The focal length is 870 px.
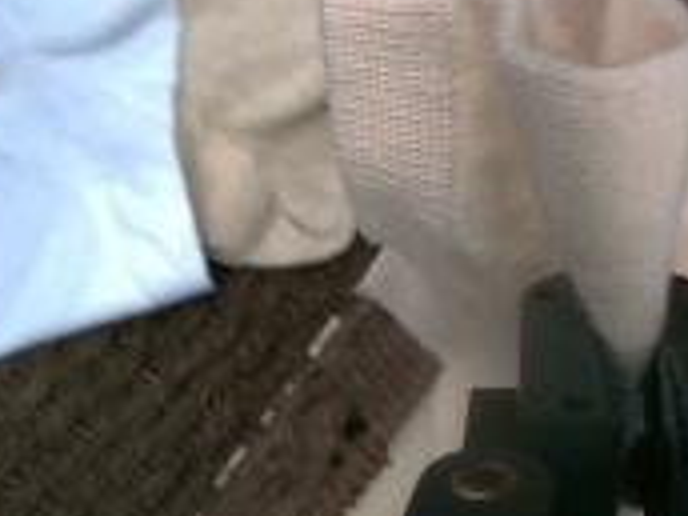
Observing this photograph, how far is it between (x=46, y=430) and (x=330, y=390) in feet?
0.344

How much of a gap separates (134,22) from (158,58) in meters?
0.012

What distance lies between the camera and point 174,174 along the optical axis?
0.924 feet

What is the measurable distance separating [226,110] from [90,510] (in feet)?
0.445

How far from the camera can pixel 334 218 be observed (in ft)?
0.969

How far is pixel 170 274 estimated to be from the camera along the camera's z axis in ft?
0.936

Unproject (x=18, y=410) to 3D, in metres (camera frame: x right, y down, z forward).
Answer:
(-0.100, 0.048, 0.299)

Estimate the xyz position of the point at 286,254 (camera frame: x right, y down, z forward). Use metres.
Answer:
(-0.017, -0.001, 0.297)

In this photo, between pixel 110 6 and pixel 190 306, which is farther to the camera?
pixel 190 306

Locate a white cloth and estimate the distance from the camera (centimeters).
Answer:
(26, 90), 28.8 centimeters

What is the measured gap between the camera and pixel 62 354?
0.985ft

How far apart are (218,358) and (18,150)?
0.087 metres

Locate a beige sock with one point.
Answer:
(546, 110)

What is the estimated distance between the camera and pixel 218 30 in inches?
11.20

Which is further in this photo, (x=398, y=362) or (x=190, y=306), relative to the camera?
(x=190, y=306)

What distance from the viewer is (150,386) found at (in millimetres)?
301

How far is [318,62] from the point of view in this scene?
28.0 cm

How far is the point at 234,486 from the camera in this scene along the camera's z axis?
294 mm

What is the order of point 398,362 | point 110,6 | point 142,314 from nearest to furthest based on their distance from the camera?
point 398,362, point 110,6, point 142,314
